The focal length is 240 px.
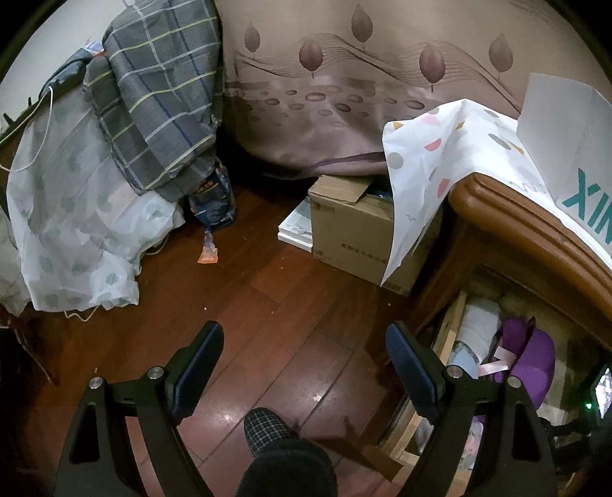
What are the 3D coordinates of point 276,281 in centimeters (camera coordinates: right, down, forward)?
(-8.4, 6.4, 68.2)

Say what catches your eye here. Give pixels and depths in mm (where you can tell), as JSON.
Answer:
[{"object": "cardboard box", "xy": [352, 229], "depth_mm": 545}, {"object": "plaid blanket", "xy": [153, 115], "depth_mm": 454}, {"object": "spotted cloth", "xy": [428, 172]}, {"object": "drawer", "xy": [451, 325], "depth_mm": 221}, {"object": "brown cabinet", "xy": [516, 229]}]

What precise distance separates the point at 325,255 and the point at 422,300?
0.42 m

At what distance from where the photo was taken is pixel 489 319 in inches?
9.32

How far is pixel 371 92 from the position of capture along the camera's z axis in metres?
0.42

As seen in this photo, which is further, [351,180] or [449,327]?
[351,180]

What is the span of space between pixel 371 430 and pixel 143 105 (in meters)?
0.99

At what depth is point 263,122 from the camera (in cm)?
61.8

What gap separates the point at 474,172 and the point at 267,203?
84.1cm

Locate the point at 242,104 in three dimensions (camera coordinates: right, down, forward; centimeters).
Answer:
(-19.8, -48.5, 60.9)

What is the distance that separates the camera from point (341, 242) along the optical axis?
0.60 meters

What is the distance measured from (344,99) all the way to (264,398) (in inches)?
28.86

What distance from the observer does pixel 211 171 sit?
63.9cm

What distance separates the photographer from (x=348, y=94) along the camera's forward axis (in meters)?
0.45

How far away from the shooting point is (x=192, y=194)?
0.70m

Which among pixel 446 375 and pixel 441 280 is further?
pixel 441 280

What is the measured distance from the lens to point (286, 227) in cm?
75.3

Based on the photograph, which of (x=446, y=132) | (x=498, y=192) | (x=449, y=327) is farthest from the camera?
(x=446, y=132)
